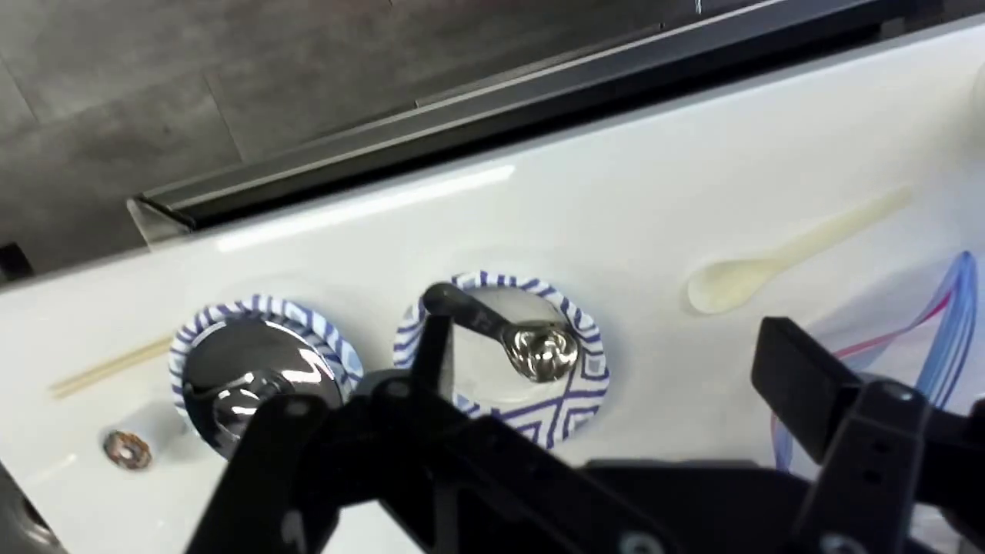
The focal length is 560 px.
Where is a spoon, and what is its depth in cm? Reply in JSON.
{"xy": [542, 347], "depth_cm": 39.3}
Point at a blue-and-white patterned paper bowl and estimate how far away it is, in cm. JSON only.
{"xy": [545, 416], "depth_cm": 41.5}
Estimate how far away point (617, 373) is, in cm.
41.8
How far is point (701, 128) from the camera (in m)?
0.344
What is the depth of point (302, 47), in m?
1.199
